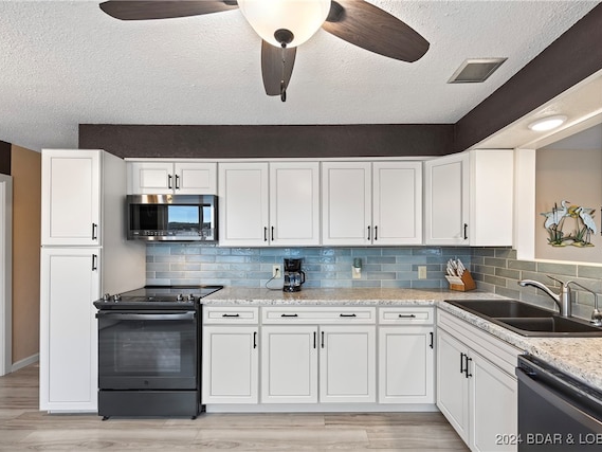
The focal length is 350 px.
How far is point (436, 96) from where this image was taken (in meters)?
2.44

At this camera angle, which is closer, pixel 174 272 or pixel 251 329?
pixel 251 329

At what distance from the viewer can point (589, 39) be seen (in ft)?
4.91

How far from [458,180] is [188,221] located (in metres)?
2.18

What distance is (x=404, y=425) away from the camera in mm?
2505

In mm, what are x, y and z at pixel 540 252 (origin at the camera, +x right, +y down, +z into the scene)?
(1785, 197, 2580)

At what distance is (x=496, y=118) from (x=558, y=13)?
841 millimetres

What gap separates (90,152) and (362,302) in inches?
90.9

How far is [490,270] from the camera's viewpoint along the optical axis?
2868 millimetres

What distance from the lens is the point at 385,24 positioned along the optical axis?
1.18 meters

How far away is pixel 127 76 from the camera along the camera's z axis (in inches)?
85.0

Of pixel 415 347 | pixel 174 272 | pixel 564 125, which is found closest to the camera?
pixel 564 125

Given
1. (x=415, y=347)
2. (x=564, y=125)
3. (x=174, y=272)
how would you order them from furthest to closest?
1. (x=174, y=272)
2. (x=415, y=347)
3. (x=564, y=125)

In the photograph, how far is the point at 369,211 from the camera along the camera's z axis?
297 centimetres

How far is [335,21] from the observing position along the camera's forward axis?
1204 millimetres

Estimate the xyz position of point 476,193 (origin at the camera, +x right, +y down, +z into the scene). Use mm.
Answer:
(1315, -246, 2597)

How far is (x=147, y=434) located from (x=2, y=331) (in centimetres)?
226

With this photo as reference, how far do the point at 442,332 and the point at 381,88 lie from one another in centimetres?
175

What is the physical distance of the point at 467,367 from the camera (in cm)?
208

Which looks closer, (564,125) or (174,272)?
(564,125)

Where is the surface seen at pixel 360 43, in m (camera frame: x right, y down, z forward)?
(0.22, -0.68, 1.31)

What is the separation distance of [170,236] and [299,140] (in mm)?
1349
